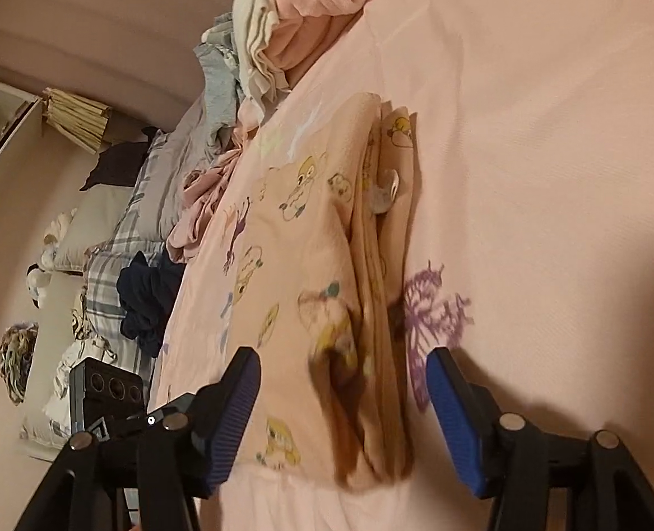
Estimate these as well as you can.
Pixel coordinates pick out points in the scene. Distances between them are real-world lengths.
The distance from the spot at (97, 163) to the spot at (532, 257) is one hundred ninety-three centimetres.
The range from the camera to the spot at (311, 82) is forty centimetres.
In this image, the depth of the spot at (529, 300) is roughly ten centimetres.
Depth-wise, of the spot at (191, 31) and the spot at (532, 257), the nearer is the spot at (532, 257).
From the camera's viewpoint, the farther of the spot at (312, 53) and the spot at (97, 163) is the spot at (97, 163).
